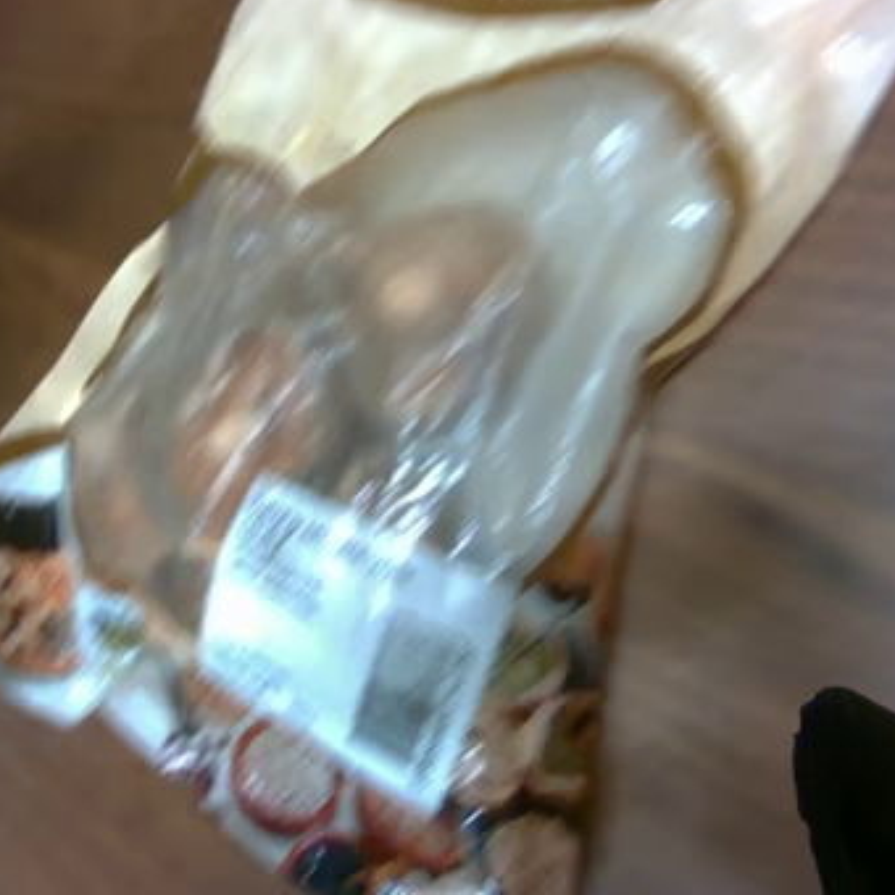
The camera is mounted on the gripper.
1. please estimate depth for the snack bag at x=530, y=132
approximately 15.7 cm
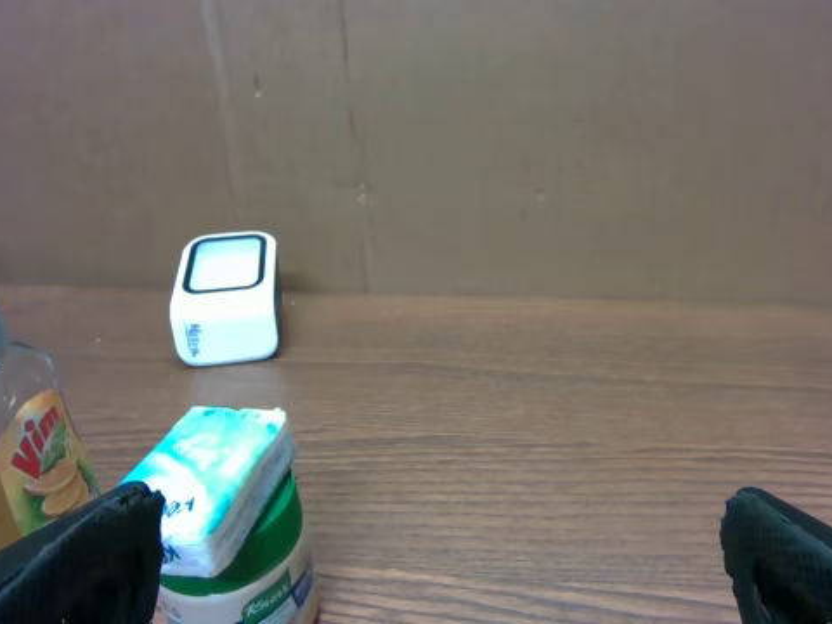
2. please estimate depth for the white barcode scanner
approximately 49.1 cm
